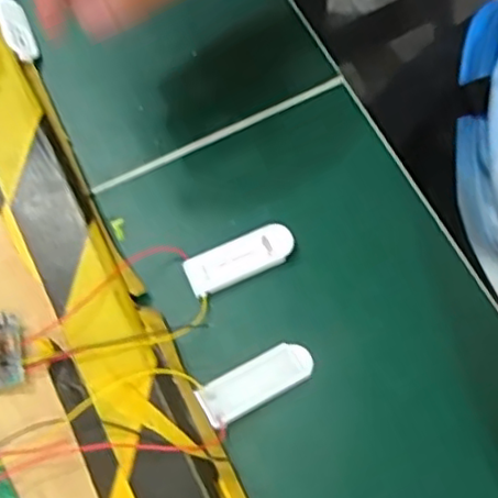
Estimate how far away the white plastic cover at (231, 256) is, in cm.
34.9
